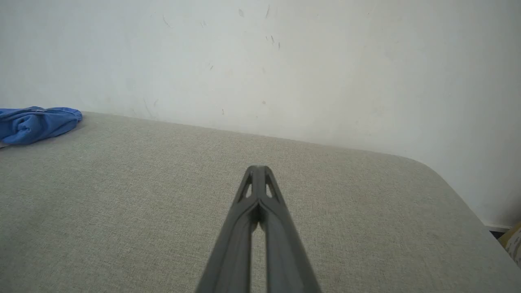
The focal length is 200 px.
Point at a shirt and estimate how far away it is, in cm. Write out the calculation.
Position in the image: (39, 121)
Endpoints: (40, 107), (41, 140)
Size in pixels = sqrt((41 - 40)^2 + (140 - 107)^2) = 33 px
Physical size ≈ 6.8 cm
Depth = focal length * physical size / size in pixels = 200 * 6.8 / 33 = 41.2 cm
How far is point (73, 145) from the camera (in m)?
0.39
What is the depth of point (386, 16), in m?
0.42
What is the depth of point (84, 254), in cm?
22.4
